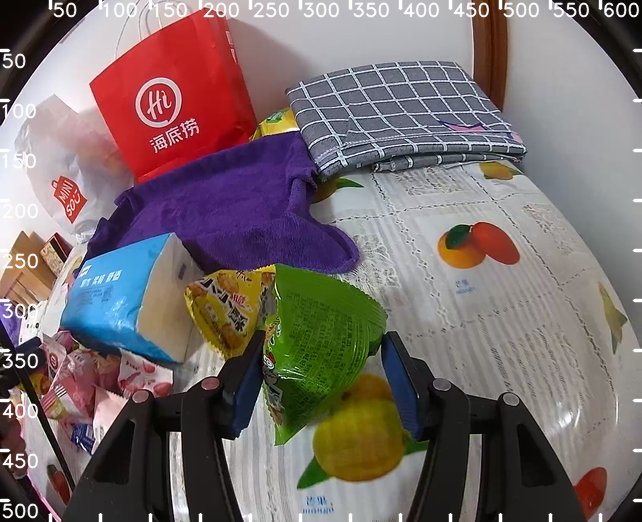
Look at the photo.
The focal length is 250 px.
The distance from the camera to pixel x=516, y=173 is 246 mm.
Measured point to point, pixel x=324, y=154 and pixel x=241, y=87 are 225 mm apart.
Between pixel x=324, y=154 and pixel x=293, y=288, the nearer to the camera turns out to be pixel x=293, y=288.
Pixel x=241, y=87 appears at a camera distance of 304 mm.
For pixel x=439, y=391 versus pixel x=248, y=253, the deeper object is pixel x=248, y=253.
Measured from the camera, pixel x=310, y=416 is 100 mm away.
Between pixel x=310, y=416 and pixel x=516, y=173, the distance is 368 mm.
